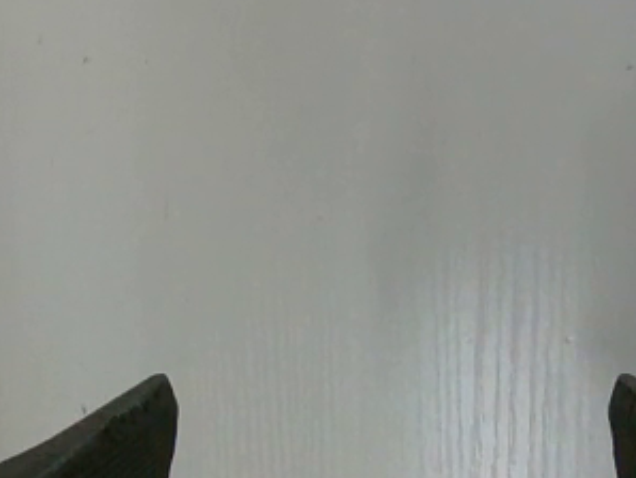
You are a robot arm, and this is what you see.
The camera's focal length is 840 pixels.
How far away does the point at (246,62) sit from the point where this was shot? 29.7 centimetres
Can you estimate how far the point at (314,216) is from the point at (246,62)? 6.2 centimetres
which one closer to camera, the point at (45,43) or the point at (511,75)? The point at (511,75)
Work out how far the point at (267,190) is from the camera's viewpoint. 28.9 centimetres
